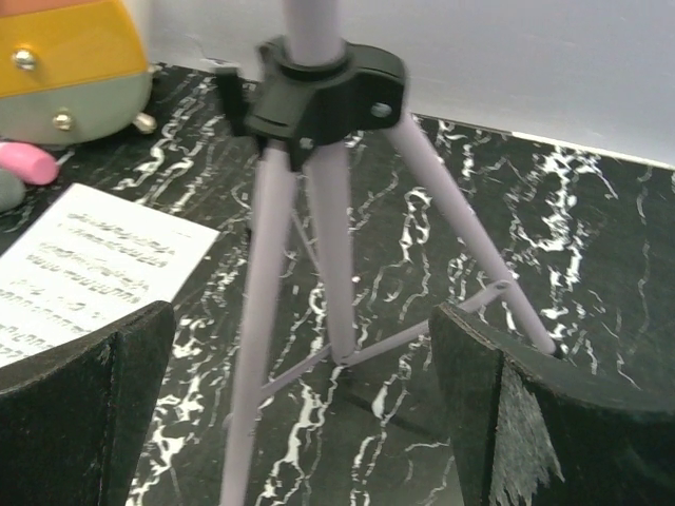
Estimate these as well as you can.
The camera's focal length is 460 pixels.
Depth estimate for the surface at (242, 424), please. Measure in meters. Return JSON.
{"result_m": 0.228}
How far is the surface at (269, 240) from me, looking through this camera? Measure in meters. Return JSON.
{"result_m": 0.181}
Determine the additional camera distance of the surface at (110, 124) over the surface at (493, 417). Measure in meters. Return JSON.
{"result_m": 0.448}
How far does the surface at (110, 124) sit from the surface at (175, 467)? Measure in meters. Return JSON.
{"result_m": 0.406}
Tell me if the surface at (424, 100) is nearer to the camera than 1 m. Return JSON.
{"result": true}
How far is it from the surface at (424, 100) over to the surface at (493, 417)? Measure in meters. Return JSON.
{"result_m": 0.546}
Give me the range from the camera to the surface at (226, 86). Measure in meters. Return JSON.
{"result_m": 0.164}
